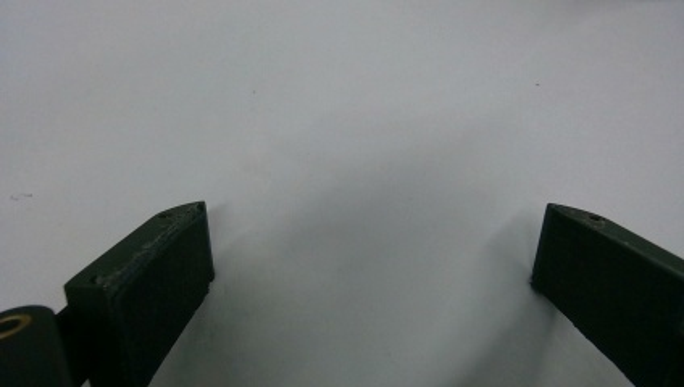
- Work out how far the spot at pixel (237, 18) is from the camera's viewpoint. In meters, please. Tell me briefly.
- Approximately 0.151 m.
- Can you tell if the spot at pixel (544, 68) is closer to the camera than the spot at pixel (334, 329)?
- No
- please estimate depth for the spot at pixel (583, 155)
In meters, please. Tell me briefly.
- Depth: 0.120 m.
